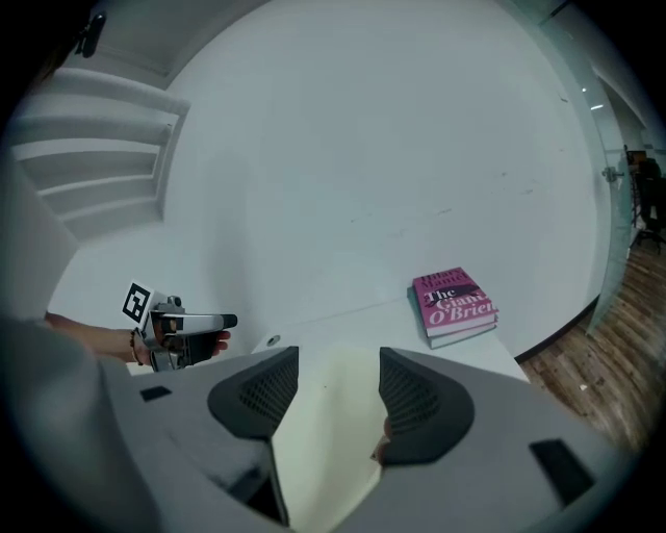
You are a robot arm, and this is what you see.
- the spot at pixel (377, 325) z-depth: 45.5 centimetres
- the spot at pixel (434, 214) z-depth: 41.8 centimetres
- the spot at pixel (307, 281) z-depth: 57.4 centimetres
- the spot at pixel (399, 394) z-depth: 7.7 centimetres
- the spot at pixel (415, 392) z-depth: 6.3 centimetres
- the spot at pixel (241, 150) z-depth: 45.0 centimetres
